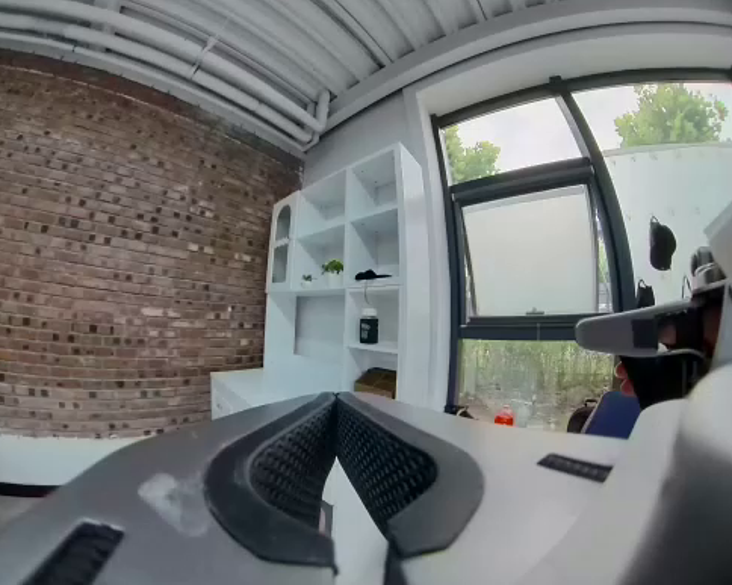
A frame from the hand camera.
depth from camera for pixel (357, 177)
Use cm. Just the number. 110.3
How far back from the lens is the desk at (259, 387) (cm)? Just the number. 99.1
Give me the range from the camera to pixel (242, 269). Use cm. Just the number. 137.1
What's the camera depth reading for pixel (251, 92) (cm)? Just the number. 106.9
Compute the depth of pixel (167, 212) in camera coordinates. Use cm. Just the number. 95.6
